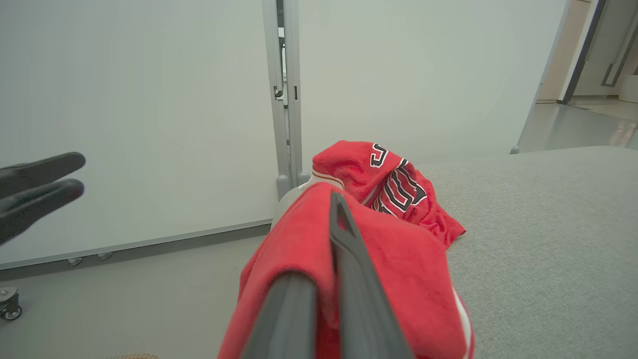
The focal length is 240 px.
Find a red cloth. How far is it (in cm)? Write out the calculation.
Pixel: (375, 175)
Opposite edges: (325, 149), (458, 223)
Size in the image = √((458 - 325)² + (223 - 149)²) = 152 px
Physical size ≈ 20.0 cm
Distance from the camera = focal length · physical size / size in the image = 240 · 20.0 / 152 = 31.6 cm
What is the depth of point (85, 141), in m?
0.57
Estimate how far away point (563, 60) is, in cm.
272.9
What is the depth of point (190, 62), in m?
0.57
